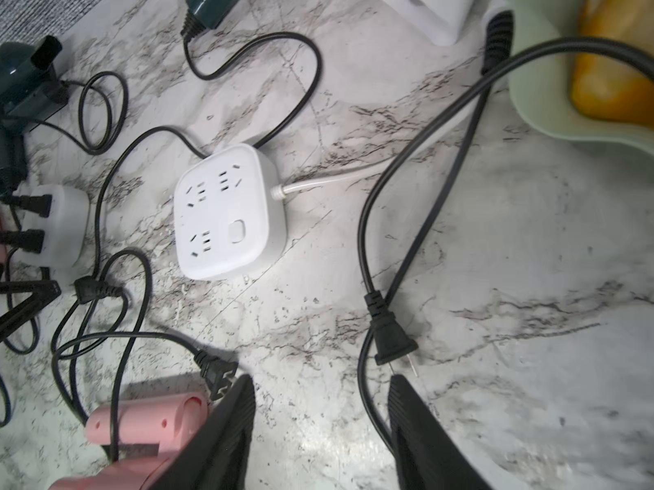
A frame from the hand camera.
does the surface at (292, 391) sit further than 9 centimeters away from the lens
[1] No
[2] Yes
[2] Yes
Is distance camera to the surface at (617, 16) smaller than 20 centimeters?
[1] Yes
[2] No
[1] Yes
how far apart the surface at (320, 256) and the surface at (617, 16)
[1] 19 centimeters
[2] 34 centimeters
[1] 19 centimeters
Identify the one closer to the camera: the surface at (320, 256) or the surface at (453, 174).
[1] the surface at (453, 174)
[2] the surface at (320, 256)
[1] the surface at (453, 174)
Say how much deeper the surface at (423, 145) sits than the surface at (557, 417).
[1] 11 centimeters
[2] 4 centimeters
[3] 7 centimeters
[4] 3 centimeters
[2] 4 centimeters
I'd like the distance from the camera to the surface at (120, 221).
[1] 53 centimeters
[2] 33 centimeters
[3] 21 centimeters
[2] 33 centimeters
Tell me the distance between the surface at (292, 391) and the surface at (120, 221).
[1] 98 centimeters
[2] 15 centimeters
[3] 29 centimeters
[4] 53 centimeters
[3] 29 centimeters
